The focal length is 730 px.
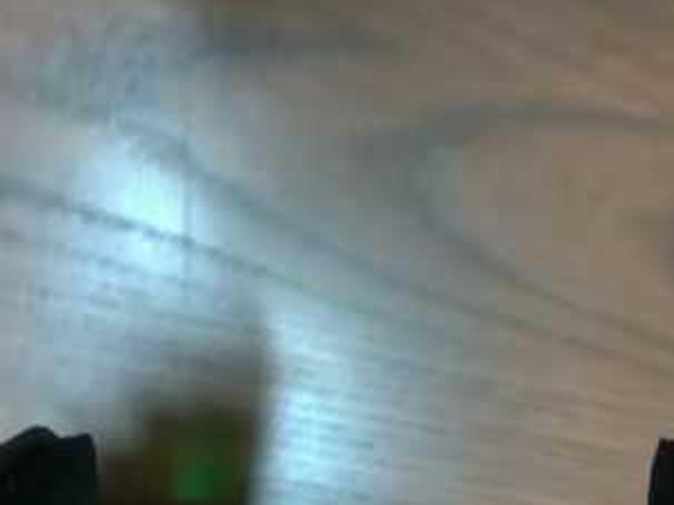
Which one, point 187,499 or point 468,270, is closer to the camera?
point 468,270

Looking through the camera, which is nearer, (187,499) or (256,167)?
(256,167)

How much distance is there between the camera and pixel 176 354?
251 millimetres

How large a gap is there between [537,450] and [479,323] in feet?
0.207

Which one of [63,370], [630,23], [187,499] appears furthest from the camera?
[187,499]

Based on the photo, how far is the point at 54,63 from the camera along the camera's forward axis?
0.212 meters

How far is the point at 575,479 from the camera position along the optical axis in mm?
289

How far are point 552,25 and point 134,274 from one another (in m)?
0.156

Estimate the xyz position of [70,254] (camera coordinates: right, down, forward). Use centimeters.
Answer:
(-8.4, 0.0, 23.4)

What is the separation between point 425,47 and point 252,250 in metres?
0.085

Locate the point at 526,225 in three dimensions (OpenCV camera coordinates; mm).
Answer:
(65, -9, 246)

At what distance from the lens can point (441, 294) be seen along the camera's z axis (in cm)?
25.3

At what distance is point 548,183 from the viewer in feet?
0.792

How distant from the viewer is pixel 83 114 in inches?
8.59

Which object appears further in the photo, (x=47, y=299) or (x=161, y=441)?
(x=161, y=441)

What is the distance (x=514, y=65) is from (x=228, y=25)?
90 millimetres

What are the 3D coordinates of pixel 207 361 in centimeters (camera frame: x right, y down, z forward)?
(-4.4, 3.7, 25.3)

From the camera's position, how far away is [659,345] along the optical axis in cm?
27.0

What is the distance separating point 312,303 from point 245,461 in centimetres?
6.7

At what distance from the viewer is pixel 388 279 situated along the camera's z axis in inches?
9.78

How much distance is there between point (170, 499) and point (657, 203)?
0.674ft

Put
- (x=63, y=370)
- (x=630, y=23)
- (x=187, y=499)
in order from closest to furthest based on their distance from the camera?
(x=630, y=23) → (x=63, y=370) → (x=187, y=499)

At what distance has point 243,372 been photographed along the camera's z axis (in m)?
0.256
